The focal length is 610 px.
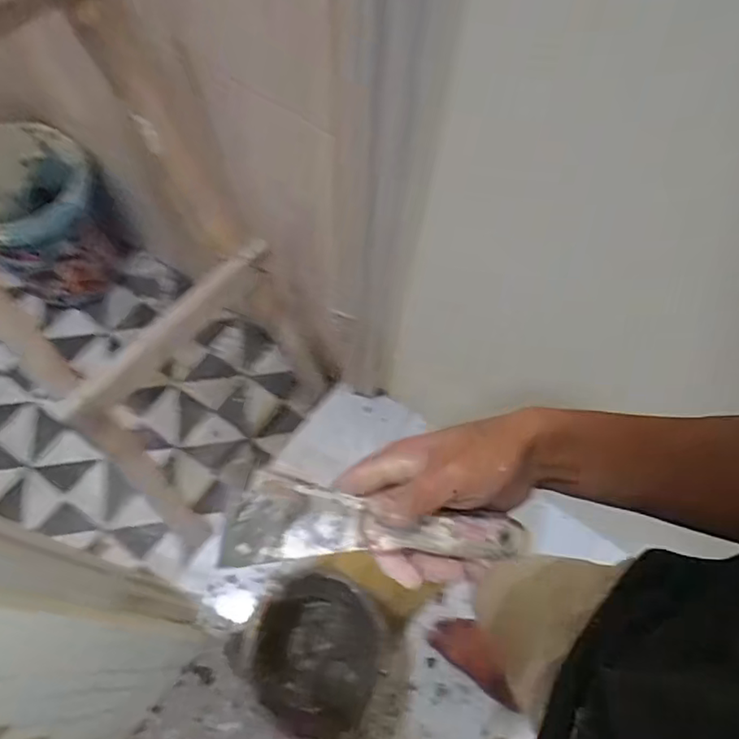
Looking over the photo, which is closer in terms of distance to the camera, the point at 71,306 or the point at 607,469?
the point at 607,469

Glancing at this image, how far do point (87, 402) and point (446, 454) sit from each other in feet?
2.441

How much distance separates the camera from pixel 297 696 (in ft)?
3.916

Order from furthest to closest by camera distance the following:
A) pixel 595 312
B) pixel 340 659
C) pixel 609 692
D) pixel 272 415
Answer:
pixel 272 415 → pixel 340 659 → pixel 595 312 → pixel 609 692

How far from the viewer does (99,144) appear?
4.607ft

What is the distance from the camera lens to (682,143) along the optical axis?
556 millimetres

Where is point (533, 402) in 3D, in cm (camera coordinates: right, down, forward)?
(28.9, 5.8, 108.1)

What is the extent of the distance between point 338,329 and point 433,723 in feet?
2.707

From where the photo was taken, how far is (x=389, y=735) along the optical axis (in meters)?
1.193

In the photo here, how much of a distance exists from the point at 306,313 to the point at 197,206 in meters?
0.317

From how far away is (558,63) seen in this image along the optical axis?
18.31 inches

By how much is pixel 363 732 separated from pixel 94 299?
1.240 metres

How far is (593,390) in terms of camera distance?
1.025 metres

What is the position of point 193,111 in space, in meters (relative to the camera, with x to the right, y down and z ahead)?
(-0.290, -0.421, 1.008)

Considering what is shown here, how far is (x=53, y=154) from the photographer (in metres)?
1.493

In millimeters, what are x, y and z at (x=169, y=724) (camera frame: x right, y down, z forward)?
(-398, 707, 1191)

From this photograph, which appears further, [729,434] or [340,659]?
[340,659]

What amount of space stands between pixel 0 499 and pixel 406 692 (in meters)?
1.023

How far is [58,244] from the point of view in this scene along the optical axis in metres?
1.461

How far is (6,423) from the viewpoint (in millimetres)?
1513

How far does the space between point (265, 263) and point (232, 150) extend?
20.5 cm

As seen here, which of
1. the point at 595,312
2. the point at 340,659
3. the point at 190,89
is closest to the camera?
the point at 595,312

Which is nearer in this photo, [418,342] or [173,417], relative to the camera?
[418,342]
